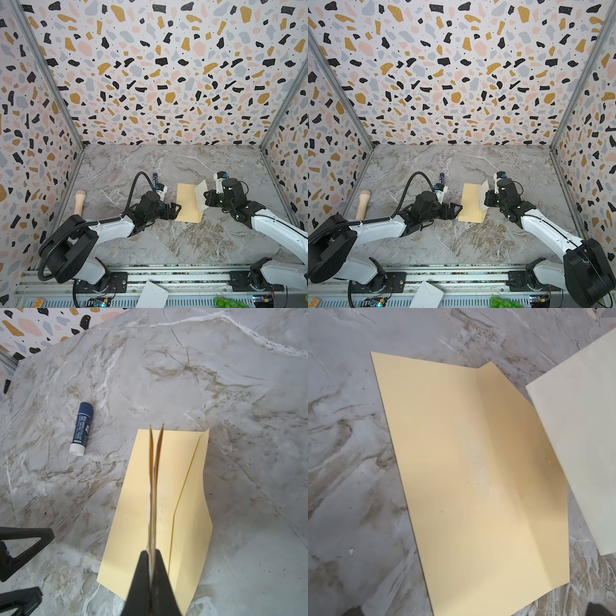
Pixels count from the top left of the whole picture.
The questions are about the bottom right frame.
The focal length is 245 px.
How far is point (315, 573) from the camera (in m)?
0.14
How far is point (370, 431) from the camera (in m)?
0.18
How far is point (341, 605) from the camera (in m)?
0.14
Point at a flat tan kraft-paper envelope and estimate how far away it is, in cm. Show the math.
Pixel: (464, 487)
Edge pixels: (456, 365), (515, 612)
Apparent span = √((515 − 456)² + (612 − 365)²) = 254 px
Real span ≈ 21.9 cm
Distance = focal length × real span ÷ apparent span = 245 × 21.9 ÷ 254 = 21.1 cm
